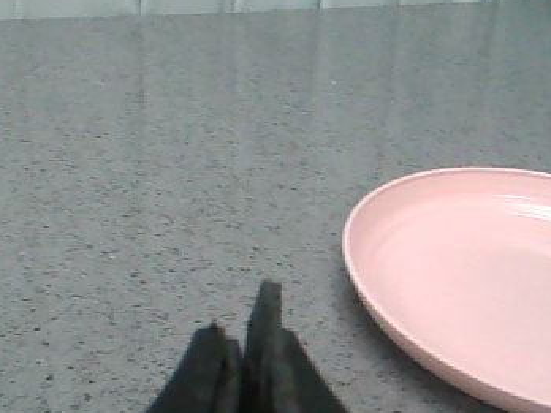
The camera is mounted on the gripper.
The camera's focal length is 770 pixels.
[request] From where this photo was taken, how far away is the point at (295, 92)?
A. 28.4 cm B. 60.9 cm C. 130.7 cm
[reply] B. 60.9 cm
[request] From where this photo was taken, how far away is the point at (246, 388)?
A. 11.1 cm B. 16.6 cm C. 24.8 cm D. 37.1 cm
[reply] A. 11.1 cm
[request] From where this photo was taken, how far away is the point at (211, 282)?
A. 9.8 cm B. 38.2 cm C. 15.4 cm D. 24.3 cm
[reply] B. 38.2 cm
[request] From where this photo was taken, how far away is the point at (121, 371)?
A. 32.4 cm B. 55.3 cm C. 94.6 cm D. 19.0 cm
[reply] A. 32.4 cm
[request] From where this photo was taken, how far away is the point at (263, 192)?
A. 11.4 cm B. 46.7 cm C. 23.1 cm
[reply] B. 46.7 cm
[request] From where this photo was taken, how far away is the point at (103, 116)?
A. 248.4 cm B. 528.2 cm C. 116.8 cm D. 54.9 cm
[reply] D. 54.9 cm
